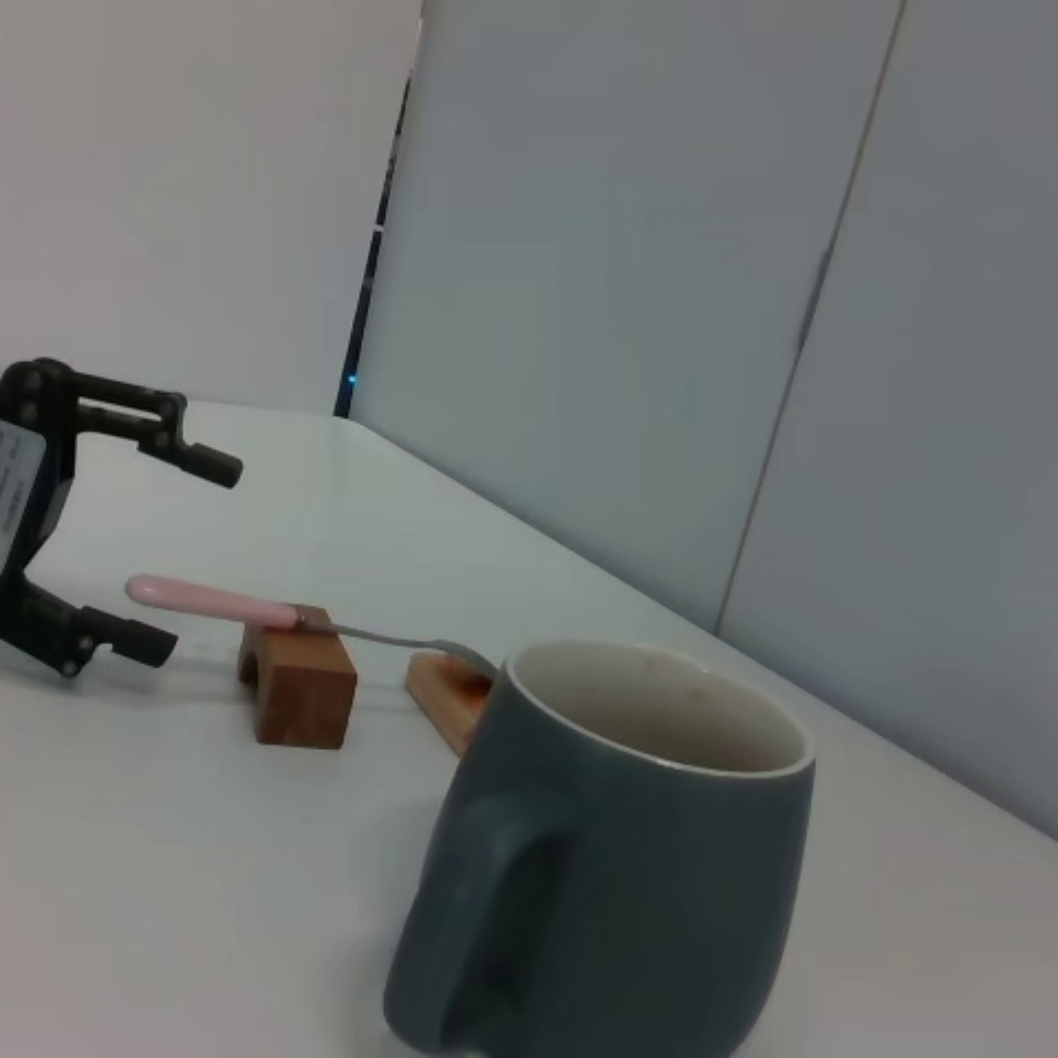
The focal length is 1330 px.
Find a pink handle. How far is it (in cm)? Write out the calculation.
Position in the image: (162, 594)
Opposite edges: (126, 586), (297, 616)
Span in the image = sqrt((297 - 126)^2 + (616 - 586)^2) = 174 px
Actual span: about 6.0 cm
Distance = focal length * actual span / span in the image = 1330 * 6.0 / 174 = 45.9 cm
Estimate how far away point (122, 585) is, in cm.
55.1
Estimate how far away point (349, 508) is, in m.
0.752
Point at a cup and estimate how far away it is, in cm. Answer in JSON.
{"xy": [602, 909], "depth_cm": 29.5}
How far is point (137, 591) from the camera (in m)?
0.447
